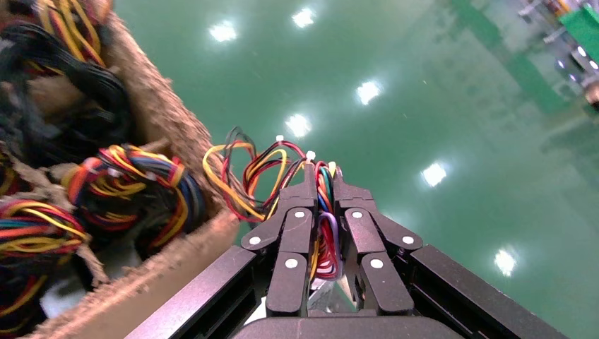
Query: What depth would a depth sensor at the camera report for pixel (143, 239) in centimeters? Number only.
Result: 28.0
Query: I need to know if pixel (222, 200) is closer than 11 centimetres to the camera. Answer yes or no.
Result: No.
Query: Estimate the camera's range to pixel (174, 156). In centimeters, please. Number only.
Result: 27.5
Query: What depth would a depth sensor at the camera report for pixel (138, 165) in centimeters? Number only.
Result: 21.6
